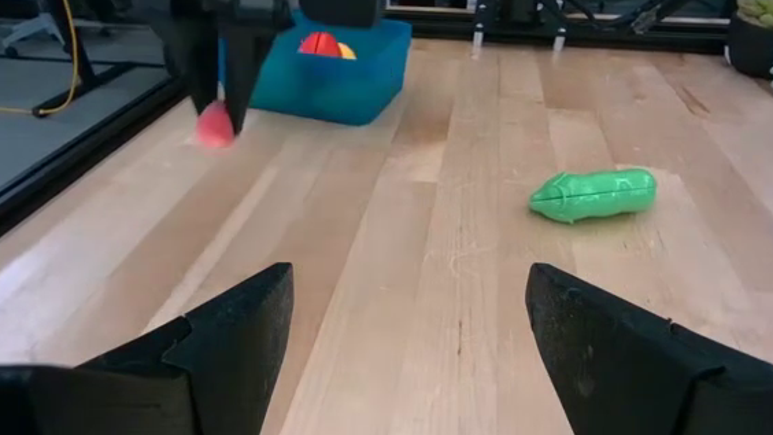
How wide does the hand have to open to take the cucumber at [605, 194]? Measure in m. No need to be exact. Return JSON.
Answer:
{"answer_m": 0.03}
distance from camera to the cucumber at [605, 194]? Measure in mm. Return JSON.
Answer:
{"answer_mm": 293}
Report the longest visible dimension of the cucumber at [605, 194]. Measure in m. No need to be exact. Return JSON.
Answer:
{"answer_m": 0.08}
